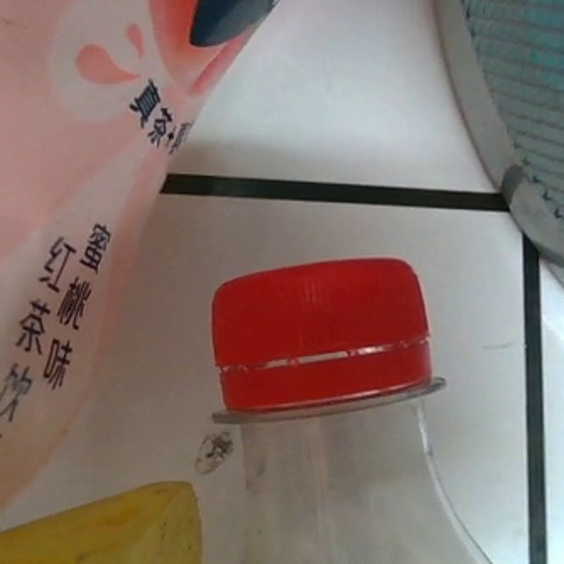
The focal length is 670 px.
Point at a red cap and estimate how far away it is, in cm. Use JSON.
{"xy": [330, 330], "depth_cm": 8.1}
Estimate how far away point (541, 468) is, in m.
0.133
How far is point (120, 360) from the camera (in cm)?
11.9
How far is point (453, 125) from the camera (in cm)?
13.9
